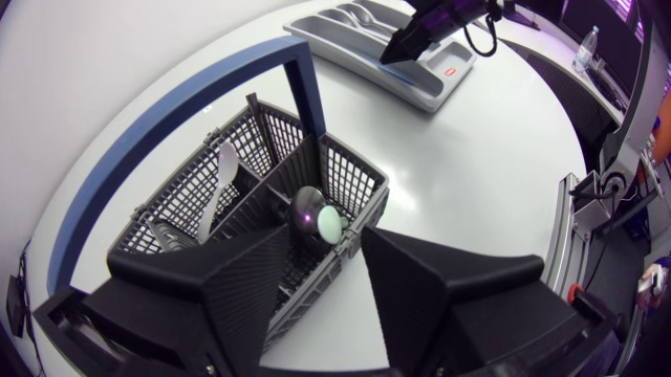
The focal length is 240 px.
the spot at (338,182) compared to the white spoon at (224,172), nearer	The white spoon at (224,172)
the spot at (493,8) distance from lens	187 mm
line length the white spoon at (224,172) to the spot at (525,167)	447 mm
the spot at (256,87) z distance from camera	412 mm
distance from camera to the spot at (210,238)	150 mm
the spot at (143,36) camera range	378 mm
distance camera to the spot at (525,167)	303 mm
